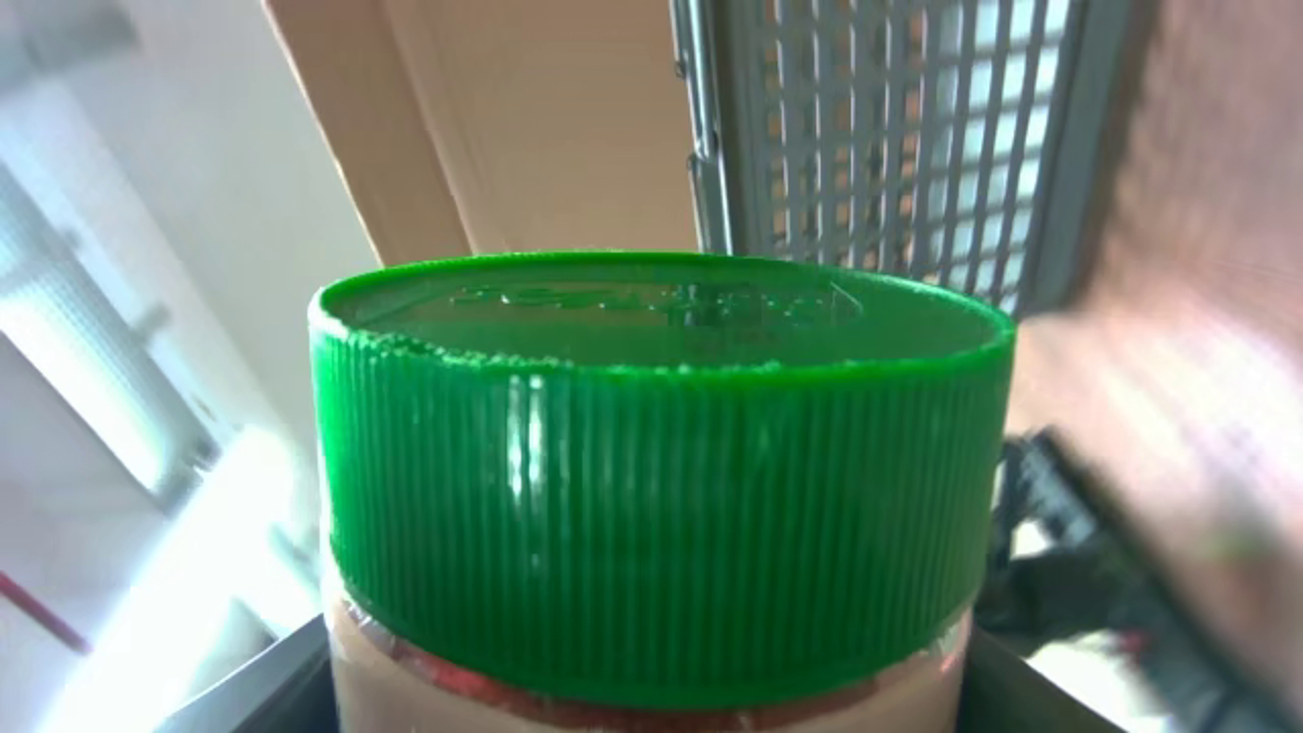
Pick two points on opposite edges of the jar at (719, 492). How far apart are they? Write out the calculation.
Real span: about 6.7 cm
Opposite edges: (324, 492), (990, 492)
Span in pixels = 990 - 324 = 666 px
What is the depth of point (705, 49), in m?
0.39
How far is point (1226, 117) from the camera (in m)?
0.36
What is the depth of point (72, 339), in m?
2.24
